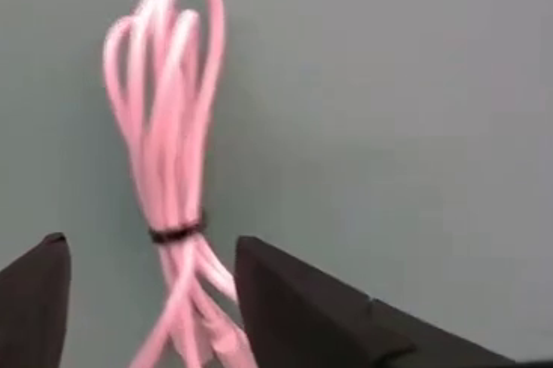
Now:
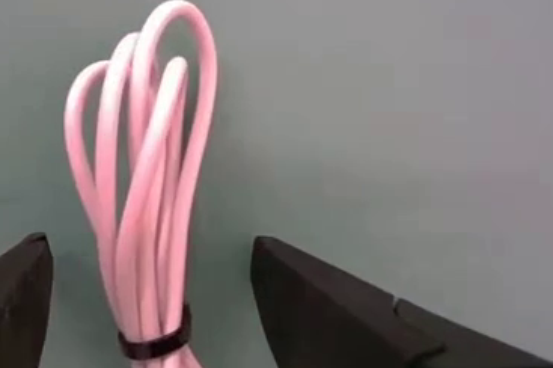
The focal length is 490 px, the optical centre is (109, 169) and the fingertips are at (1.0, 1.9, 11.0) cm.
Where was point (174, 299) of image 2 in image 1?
[192, 195]
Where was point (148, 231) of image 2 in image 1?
[169, 138]
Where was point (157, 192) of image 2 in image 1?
[177, 107]
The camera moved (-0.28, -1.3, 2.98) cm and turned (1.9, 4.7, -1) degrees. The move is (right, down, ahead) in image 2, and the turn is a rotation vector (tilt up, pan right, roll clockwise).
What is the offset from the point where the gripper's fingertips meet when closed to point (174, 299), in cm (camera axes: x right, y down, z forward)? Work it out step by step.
Same point in image 1: (192, 195)
Lens distortion: small
With the camera's turn undone = (192, 195) rotated by (-1.9, -4.7, 1) degrees = (151, 212)
Shift in y = 212 - 299 = -87 px
Pixels from centre = 212 - 169 = 43 px
Depth = (focal length · move down - pixels from centre · move ahead) / shift = (490 · (-1.3) - 43 · 2.98) / (-87) = (-637 - 128.14) / (-87) = -765.14 / (-87) = 8.8 cm
Right of the camera = (x - centre x) · depth / focal length = (174 - 109) · 8.8 / 490 = 1.2 cm
Down from the camera = (y - centre y) · depth / focal length = (299 - 169) · 8.8 / 490 = 2.3 cm
Offset = (right, down, depth) - fingertips = (1.2, 2.3, 8.8) - (1.0, 1.9, 11.0) = (0.2, 0.4, -2.2) cm
Between the fingers? yes
